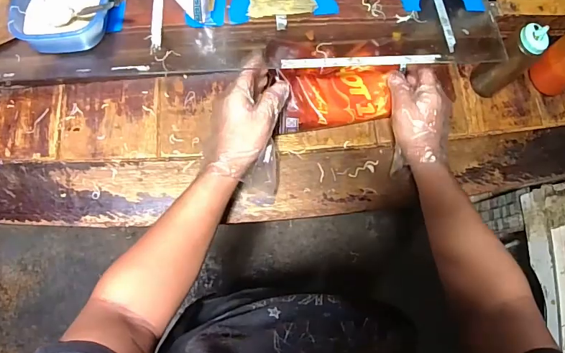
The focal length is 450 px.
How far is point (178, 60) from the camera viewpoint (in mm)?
482

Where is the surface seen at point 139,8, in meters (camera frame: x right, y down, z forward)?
(-0.179, -0.202, 0.500)

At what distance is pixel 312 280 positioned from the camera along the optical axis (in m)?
1.482

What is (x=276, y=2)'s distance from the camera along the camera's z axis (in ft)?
1.683

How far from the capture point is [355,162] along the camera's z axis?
62.1 centimetres

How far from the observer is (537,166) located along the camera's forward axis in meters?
0.645

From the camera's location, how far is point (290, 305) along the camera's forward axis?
43.6cm

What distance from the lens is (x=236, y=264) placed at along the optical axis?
144.3 cm

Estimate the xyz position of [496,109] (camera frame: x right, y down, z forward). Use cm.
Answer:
(34.8, -9.6, 65.7)

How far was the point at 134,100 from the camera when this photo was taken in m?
0.609

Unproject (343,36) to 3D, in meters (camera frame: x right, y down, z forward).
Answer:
(0.080, -0.179, 0.549)

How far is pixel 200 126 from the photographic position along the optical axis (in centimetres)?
61.3
